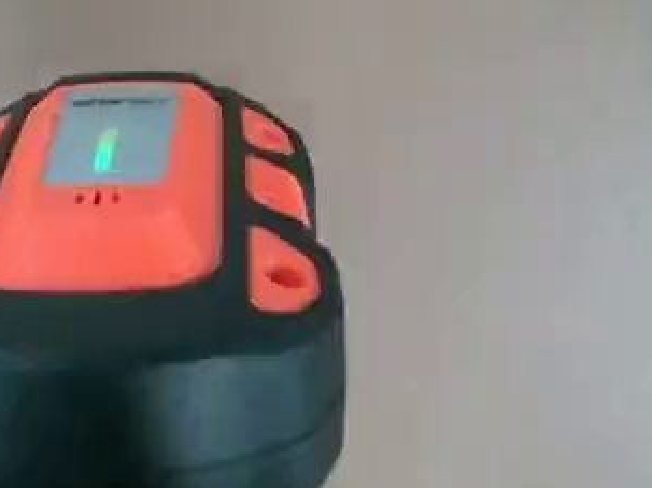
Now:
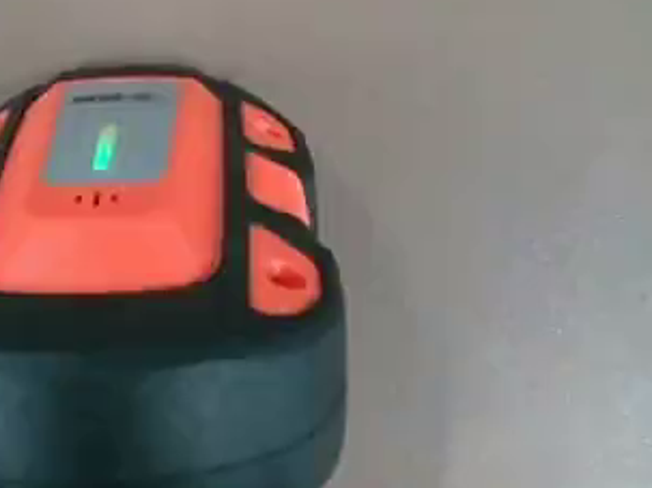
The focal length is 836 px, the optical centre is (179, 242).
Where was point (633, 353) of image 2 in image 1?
[552, 203]
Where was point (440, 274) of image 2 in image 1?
[456, 163]
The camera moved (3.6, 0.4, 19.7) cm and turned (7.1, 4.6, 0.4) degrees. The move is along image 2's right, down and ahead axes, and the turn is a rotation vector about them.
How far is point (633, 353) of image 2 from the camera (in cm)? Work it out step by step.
Same point in image 1: (552, 203)
Lens distortion: small
Corrected for the turn = (552, 203) rotated by (-7.1, -4.6, -0.4) degrees = (475, 304)
Disparity in x = 475 - 633 = -158 px
Pixels from centre = 475 - 179 = 296 px
Depth = (focal length * move right - pixels from centre * move ahead) / disparity = (836 * 3.6 - 296 * 19.7) / (-158) = (3009.6 - 5831.2) / (-158) = -2821.6 / (-158) = 17.9 cm
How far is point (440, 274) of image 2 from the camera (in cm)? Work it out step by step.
Same point in image 1: (456, 163)
Lens distortion: small
Corrected for the turn = (456, 163) rotated by (-7.1, -4.6, -0.4) degrees = (382, 266)
Disparity in x = 382 - 440 = -58 px
Pixels from centre = 382 - 179 = 203 px
Depth = (focal length * move right - pixels from centre * move ahead) / disparity = (836 * 3.6 - 203 * 19.7) / (-58) = (3009.6 - 3999.1) / (-58) = -989.5 / (-58) = 17.1 cm
